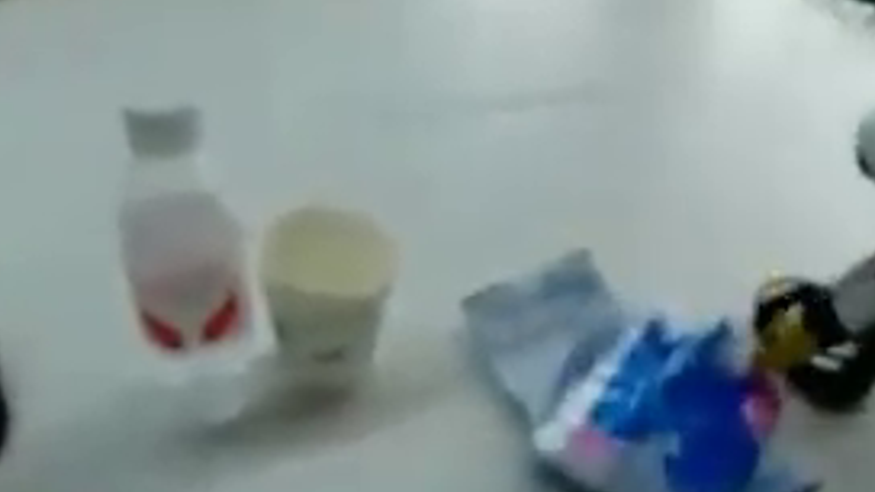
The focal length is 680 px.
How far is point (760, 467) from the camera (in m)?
0.34
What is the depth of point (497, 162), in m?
0.58
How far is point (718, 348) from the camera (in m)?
0.36
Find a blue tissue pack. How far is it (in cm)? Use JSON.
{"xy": [641, 406], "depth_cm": 33.8}
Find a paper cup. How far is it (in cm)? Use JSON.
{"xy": [329, 262], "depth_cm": 33.4}
